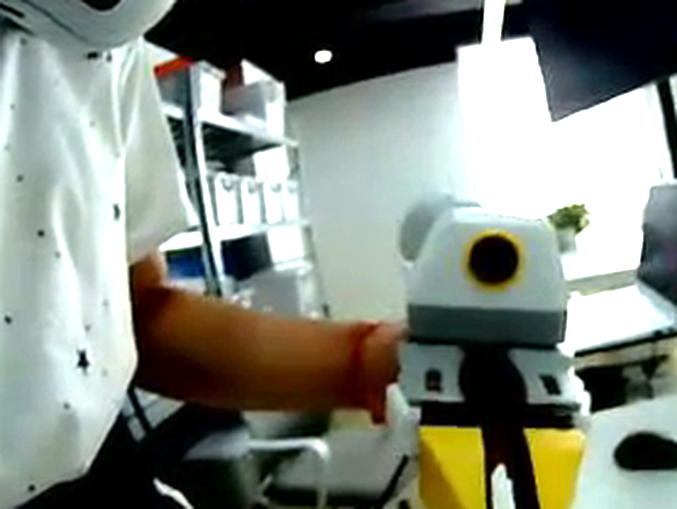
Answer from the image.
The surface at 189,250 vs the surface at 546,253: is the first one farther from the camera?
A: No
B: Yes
B: Yes
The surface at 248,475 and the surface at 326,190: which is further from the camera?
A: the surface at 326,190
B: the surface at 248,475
A: the surface at 326,190
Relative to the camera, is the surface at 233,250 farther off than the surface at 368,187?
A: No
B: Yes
A: No
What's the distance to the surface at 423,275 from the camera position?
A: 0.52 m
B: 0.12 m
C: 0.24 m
C: 0.24 m
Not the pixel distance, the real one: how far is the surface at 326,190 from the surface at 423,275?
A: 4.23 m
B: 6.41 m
A: 4.23 m
